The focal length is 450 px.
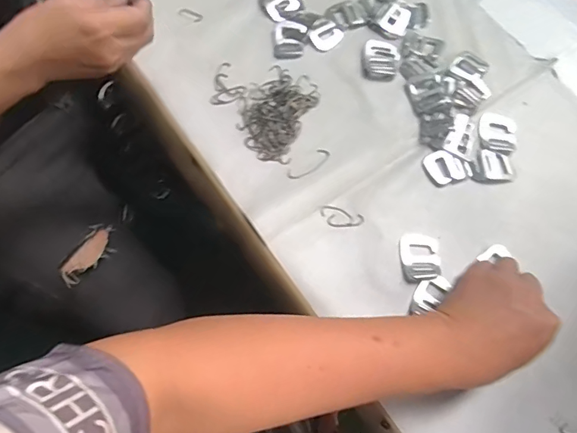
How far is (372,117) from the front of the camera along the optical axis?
1.569 ft

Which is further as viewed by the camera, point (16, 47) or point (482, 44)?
point (482, 44)

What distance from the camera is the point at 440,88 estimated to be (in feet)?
1.60

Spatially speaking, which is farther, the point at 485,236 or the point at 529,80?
the point at 529,80

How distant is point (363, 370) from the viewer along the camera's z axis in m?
0.30

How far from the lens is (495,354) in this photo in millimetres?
307

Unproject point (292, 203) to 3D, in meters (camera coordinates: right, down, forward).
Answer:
(0.004, -0.013, 0.442)

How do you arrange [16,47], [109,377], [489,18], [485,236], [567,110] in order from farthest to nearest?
1. [489,18]
2. [567,110]
3. [485,236]
4. [16,47]
5. [109,377]

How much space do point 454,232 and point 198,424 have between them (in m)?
0.29

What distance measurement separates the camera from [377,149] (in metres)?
0.46

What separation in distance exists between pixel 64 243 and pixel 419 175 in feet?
1.48

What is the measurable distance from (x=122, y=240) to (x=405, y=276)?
1.252 ft

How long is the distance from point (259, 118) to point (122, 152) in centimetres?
28.7

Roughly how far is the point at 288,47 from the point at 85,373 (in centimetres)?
40.2

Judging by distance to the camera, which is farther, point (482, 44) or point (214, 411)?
point (482, 44)

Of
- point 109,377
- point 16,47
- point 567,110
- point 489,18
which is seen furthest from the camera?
point 489,18

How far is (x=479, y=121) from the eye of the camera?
47.4cm

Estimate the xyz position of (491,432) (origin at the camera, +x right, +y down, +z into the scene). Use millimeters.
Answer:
(170, 181, 371)

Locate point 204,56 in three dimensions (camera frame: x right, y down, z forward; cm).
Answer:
(-9.3, -17.8, 50.4)

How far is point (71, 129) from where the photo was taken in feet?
1.90

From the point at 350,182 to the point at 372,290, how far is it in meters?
0.11

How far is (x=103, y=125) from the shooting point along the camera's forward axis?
1.970 ft

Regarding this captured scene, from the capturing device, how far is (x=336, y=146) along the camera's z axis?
464mm
